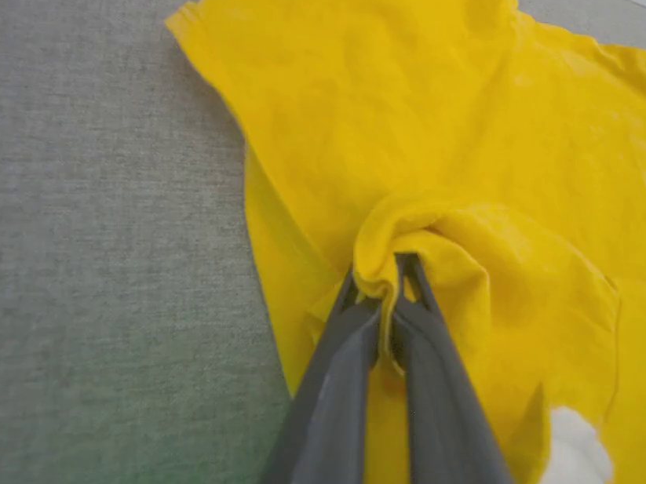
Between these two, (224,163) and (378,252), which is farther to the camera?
(224,163)

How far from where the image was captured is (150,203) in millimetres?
118

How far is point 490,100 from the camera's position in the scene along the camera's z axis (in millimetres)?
167

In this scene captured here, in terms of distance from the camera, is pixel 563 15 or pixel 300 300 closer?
pixel 300 300

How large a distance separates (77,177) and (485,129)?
151 mm

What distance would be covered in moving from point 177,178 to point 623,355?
169 mm

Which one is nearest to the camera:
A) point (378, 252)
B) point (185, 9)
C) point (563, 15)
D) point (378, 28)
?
point (378, 252)

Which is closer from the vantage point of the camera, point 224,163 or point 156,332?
point 156,332

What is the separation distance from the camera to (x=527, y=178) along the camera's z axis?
15.7 cm

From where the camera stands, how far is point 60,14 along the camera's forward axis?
0.135 metres

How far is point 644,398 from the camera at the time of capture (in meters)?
0.128

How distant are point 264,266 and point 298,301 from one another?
1.5 cm

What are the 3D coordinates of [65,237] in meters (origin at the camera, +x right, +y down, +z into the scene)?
(-0.069, -0.001, 0.110)

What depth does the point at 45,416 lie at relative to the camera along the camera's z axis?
0.097 m

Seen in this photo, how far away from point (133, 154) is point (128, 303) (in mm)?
45

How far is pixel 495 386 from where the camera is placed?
11.6 cm

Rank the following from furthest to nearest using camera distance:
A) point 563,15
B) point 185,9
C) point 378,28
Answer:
point 563,15 → point 378,28 → point 185,9

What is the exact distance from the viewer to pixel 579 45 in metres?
0.211

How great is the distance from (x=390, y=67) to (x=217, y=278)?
109 mm

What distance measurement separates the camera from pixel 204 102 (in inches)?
5.34

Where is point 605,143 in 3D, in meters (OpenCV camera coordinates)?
(0.147, -0.051, 0.181)

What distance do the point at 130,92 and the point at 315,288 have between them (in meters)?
0.087

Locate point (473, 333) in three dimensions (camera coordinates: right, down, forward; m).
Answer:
(0.043, 0.026, 0.105)
